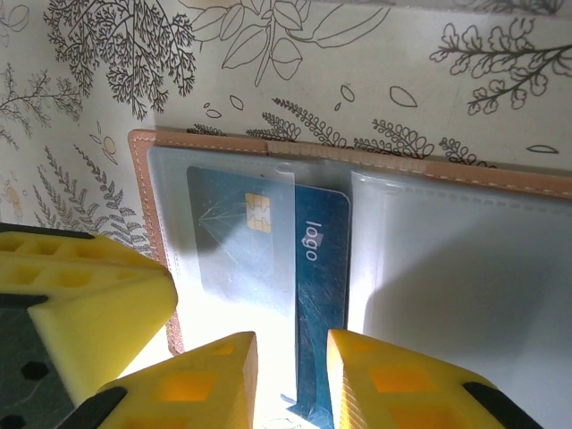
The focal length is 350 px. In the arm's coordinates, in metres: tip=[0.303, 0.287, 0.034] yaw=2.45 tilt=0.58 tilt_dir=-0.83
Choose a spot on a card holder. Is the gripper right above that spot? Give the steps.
Card holder: pixel (459, 276)
Going straight down, the gripper lands at: (324, 311)
Offset right in the picture ≈ 0.035 m
Offset up in the picture ≈ 0.022 m
Picture right, in the arm's axes = (cos(yaw), sin(yaw)) = (cos(2.45), sin(2.45)) = (-0.770, 0.638)
Picture up, in the arm's axes = (-sin(yaw), cos(yaw)) = (-0.638, -0.770)
Move = offset right × picture right + offset up × picture up = 0.035 × (-0.770, 0.638) + 0.022 × (-0.638, -0.770) = (-0.041, 0.005) m
Goal = tip + move = (0.303, 0.287) + (-0.041, 0.005) = (0.262, 0.292) m
Distance to move = √((-0.041)² + 0.005²) = 0.041 m
Lined up (within 0.02 m)? 0.041 ≥ 0.02, so no
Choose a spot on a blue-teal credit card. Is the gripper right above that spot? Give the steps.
Blue-teal credit card: pixel (323, 209)
Going straight down, the gripper lands at: (324, 311)
Offset right in the picture ≈ 0.000 m
Offset up in the picture ≈ 0.033 m
Picture right, in the arm's axes = (cos(yaw), sin(yaw)) = (cos(2.45), sin(2.45)) = (-0.770, 0.638)
Picture up, in the arm's axes = (-sin(yaw), cos(yaw)) = (-0.638, -0.770)
Move = offset right × picture right + offset up × picture up = 0.000 × (-0.770, 0.638) + 0.033 × (-0.638, -0.770) = (-0.021, -0.025) m
Goal = tip + move = (0.303, 0.287) + (-0.021, -0.025) = (0.282, 0.262) m
Distance to move = √((-0.021)² + (-0.025)²) = 0.033 m
Lined up (within 0.02 m)? 0.033 ≥ 0.02, so no
